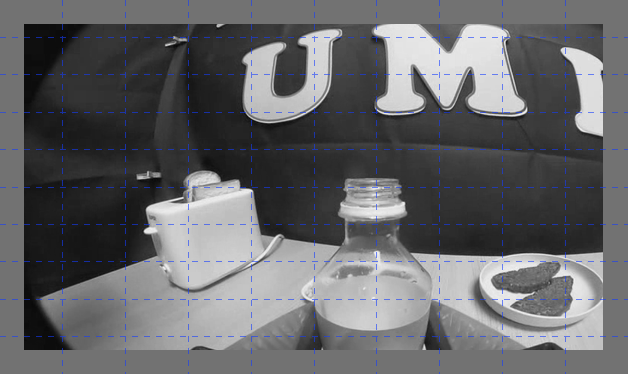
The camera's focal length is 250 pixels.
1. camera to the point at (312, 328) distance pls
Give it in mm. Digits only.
107
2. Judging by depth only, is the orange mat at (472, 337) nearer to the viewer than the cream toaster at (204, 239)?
yes
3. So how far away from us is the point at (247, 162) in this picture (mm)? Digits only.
694
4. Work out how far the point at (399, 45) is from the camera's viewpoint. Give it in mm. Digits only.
472
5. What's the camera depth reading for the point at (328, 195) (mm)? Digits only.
581
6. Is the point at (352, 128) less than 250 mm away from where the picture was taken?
no
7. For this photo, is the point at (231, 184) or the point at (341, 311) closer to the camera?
point at (341, 311)
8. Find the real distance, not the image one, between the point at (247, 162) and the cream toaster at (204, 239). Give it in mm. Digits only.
364
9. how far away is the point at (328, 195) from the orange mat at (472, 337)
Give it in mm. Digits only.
511
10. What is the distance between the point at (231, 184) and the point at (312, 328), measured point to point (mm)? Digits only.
404
